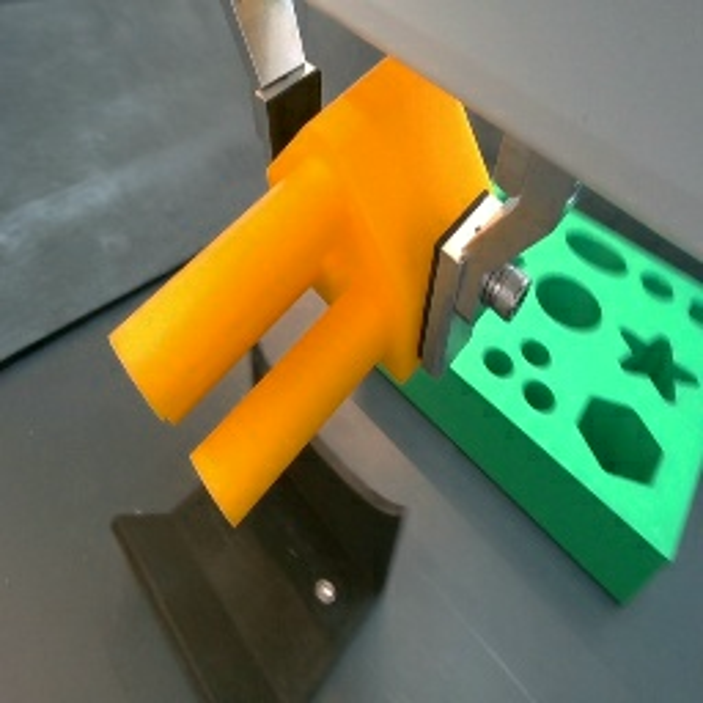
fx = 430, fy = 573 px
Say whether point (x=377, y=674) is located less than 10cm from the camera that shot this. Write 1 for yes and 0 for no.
0
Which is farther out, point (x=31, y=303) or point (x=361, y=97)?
point (x=31, y=303)
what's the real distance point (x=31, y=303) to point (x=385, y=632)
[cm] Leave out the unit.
32.6
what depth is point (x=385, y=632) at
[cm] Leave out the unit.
25.0
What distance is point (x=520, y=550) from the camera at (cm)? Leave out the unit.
28.3
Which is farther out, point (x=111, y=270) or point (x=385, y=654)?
point (x=111, y=270)
